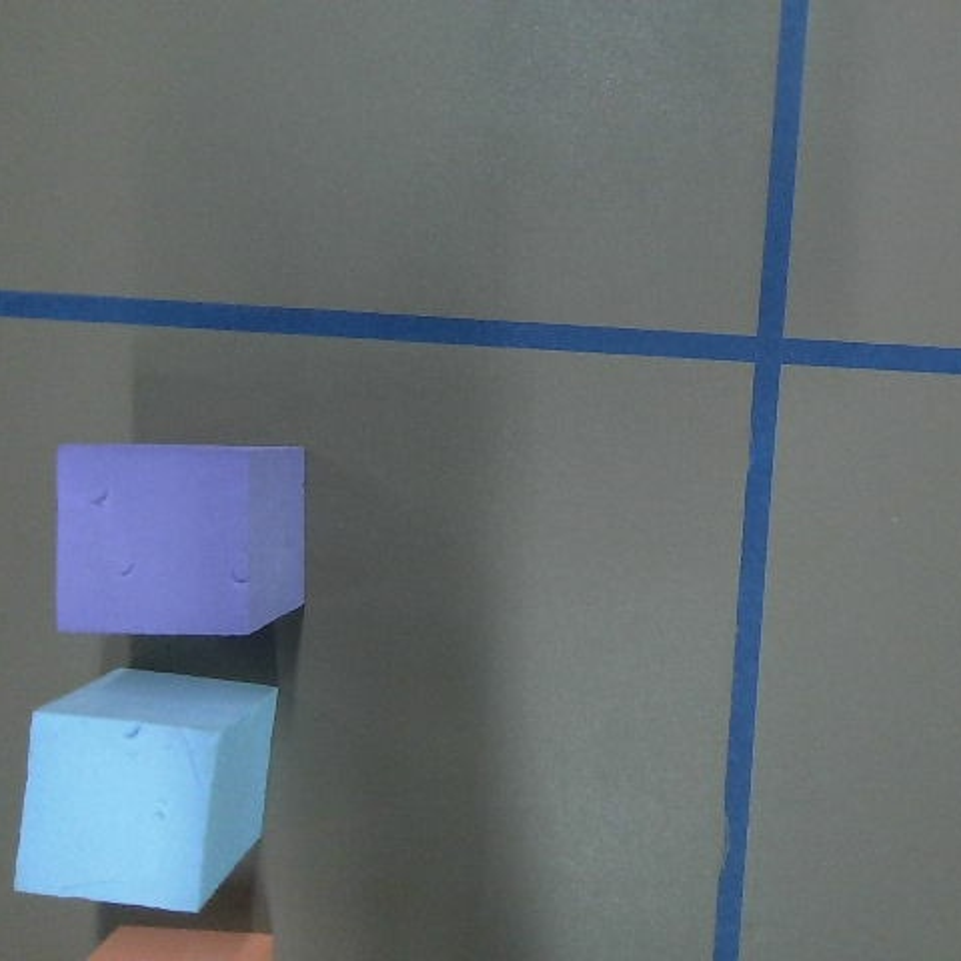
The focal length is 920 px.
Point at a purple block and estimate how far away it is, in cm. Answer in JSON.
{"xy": [179, 535], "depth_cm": 29.4}
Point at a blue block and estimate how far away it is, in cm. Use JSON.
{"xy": [141, 789], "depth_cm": 29.4}
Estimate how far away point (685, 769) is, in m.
0.363
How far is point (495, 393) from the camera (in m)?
0.355
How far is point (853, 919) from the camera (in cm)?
36.7
